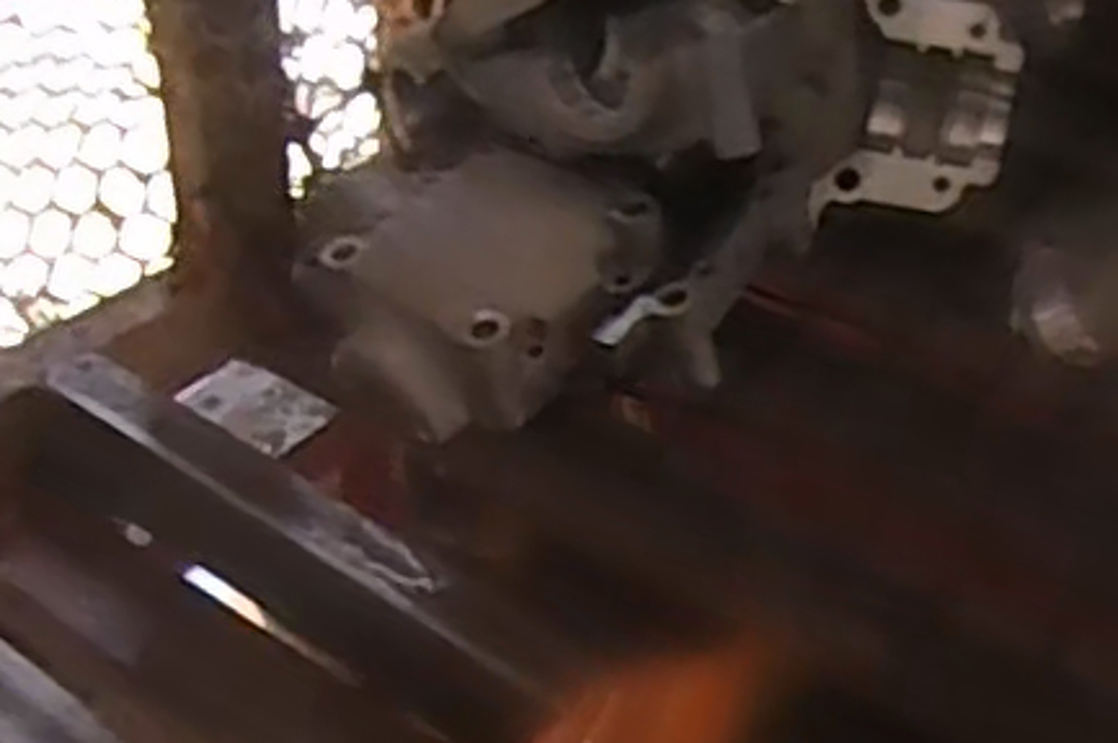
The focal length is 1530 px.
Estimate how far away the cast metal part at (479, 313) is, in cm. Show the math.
Endpoints: (298, 260), (660, 260)
Physical span ~ 14.1 cm
Span in the image = 660 - 298 = 362 px
Distance = focal length * physical span / span in the image = 1530 * 14.1 / 362 = 59.6 cm
